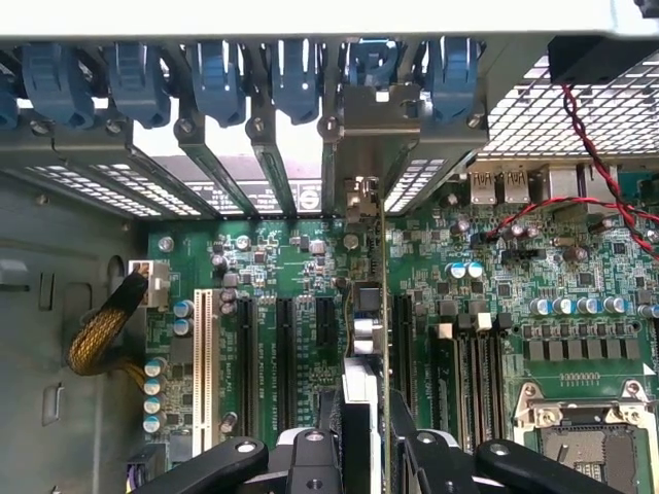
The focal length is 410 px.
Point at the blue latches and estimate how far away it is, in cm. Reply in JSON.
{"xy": [300, 77], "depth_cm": 10.1}
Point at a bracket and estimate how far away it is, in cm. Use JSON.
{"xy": [380, 124], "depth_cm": 11.3}
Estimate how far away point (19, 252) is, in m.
0.138
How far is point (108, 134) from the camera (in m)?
0.113
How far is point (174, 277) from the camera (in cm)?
21.9
